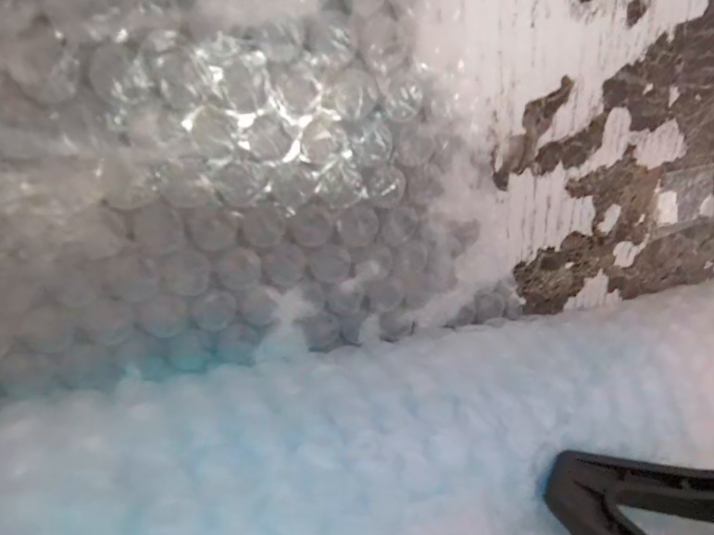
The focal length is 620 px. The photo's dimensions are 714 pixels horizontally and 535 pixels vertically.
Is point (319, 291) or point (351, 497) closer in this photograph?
point (351, 497)

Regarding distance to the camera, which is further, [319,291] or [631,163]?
[631,163]

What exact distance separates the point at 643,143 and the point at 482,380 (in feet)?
0.30

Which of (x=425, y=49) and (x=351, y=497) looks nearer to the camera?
(x=351, y=497)

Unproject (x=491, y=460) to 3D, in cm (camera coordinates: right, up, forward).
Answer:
(3.1, -4.2, 13.6)

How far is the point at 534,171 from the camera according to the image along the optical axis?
6.75 inches

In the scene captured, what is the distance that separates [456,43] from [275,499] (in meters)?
0.10

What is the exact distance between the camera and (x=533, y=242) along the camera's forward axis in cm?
18.0

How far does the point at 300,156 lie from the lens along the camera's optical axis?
14.4 cm

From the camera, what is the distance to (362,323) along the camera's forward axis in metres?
0.17

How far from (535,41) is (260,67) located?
0.221 ft

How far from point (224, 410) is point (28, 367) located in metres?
0.04

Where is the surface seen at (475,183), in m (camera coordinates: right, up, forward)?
(0.031, 0.020, 0.164)

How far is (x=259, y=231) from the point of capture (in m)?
0.15

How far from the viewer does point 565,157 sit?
17.4cm

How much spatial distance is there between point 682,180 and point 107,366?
0.18 meters

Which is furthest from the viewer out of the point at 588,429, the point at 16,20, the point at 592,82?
the point at 592,82

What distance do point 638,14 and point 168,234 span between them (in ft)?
0.42

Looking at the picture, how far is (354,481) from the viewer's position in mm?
128

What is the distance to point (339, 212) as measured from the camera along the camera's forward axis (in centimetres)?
15.2

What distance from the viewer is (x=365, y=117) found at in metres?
0.15

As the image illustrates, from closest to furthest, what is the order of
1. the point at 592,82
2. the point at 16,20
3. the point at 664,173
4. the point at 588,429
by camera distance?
the point at 16,20 < the point at 588,429 < the point at 592,82 < the point at 664,173

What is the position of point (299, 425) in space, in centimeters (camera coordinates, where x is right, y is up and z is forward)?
(-1.2, -3.2, 13.3)
